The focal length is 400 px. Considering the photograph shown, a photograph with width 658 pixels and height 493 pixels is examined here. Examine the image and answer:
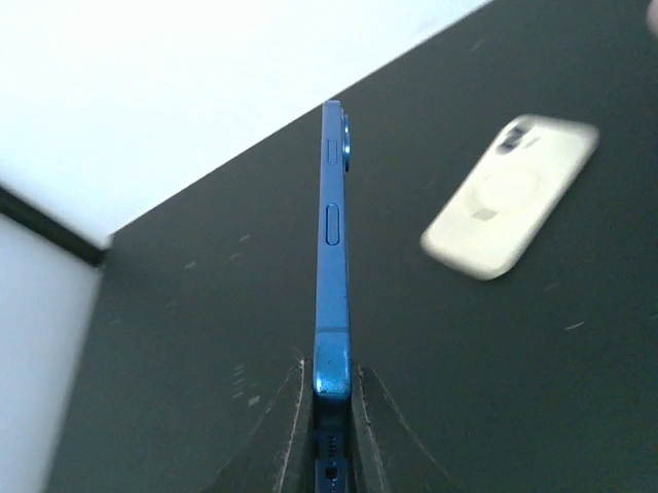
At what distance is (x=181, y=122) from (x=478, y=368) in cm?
49.9

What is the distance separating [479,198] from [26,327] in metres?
0.603

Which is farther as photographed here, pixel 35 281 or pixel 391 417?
pixel 35 281

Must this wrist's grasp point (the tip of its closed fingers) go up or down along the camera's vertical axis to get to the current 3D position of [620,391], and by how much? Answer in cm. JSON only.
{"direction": "down", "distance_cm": 4.9}

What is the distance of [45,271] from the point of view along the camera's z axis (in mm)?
614

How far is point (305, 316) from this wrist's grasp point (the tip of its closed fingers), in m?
0.283

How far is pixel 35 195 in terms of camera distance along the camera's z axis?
60.9cm

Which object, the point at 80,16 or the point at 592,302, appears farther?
the point at 80,16

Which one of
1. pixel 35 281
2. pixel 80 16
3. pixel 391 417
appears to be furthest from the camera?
pixel 35 281

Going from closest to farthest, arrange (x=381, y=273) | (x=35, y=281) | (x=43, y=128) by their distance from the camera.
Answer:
(x=381, y=273), (x=43, y=128), (x=35, y=281)

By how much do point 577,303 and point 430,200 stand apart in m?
0.156

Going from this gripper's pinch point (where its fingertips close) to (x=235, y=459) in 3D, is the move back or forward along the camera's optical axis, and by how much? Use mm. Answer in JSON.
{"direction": "back", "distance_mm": 39}

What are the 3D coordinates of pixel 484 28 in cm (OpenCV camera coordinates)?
(18.9, -27.1, 48.8)

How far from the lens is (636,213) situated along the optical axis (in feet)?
0.922

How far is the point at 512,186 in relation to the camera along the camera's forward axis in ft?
1.088

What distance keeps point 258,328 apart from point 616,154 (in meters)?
0.343

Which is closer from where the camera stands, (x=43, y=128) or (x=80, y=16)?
(x=80, y=16)

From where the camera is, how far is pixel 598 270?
273mm

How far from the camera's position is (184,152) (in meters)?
0.601

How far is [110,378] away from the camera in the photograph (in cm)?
46.9

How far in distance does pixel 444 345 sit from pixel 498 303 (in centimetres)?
5.0

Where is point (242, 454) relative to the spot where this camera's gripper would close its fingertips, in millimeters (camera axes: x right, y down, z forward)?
(-13, -3, -38)

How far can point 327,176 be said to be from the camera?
0.131 metres

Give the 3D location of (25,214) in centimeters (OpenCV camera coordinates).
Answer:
(-46.0, -5.4, 60.2)

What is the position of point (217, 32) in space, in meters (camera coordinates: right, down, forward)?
(-0.139, -0.267, 0.491)

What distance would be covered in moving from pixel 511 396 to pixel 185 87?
20.37 inches

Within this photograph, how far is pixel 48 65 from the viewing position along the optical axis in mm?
485
